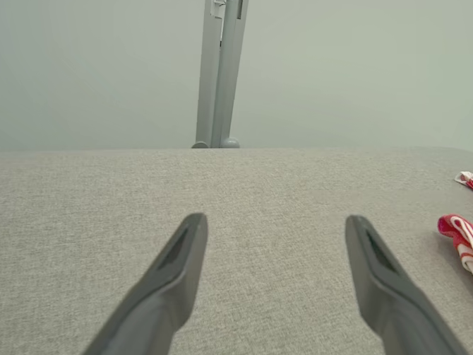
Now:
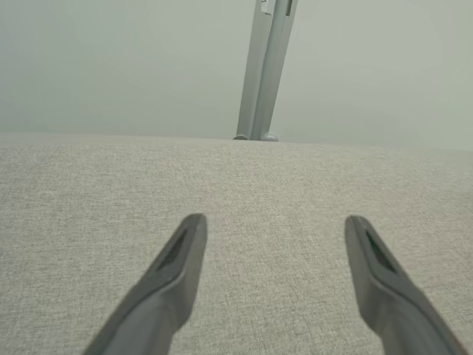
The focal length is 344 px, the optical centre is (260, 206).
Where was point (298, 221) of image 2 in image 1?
[246, 232]
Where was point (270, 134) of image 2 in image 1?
[230, 139]
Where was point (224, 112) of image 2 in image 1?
[181, 119]
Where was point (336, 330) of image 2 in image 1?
[280, 348]
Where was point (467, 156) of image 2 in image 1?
[422, 152]
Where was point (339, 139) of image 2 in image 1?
[301, 141]
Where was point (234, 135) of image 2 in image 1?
[193, 143]
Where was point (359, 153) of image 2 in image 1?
[314, 156]
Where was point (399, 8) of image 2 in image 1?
[350, 9]
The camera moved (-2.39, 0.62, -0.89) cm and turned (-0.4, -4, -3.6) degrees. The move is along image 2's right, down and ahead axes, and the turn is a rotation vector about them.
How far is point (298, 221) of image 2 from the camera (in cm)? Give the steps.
Match in image 1: (246, 232)
Lens distortion: small
Corrected for the turn = (246, 232) rotated by (0.4, 4, 3.6) degrees = (268, 229)
Parallax in x = 268 - 298 = -30 px
Pixels from centre = 268 - 260 = 8 px
Depth = (focal length * move right - pixels from centre * move ahead) / parallax = (344 * (-2.39) - 8 * (-0.89)) / (-30) = (-822.16 - (-7.12)) / (-30) = -815.04 / (-30) = 27.2 cm
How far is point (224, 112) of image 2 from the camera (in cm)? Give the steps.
Match in image 1: (181, 119)
Lens distortion: small
Corrected for the turn = (181, 119) rotated by (0.4, 4, 3.6) degrees = (211, 114)
Parallax in x = 211 - 224 = -13 px
Pixels from centre = 211 - 260 = -49 px
Depth = (focal length * move right - pixels from centre * move ahead) / parallax = (344 * (-2.39) - (-49) * (-0.89)) / (-13) = (-822.16 - 43.61) / (-13) = -865.77 / (-13) = 66.6 cm
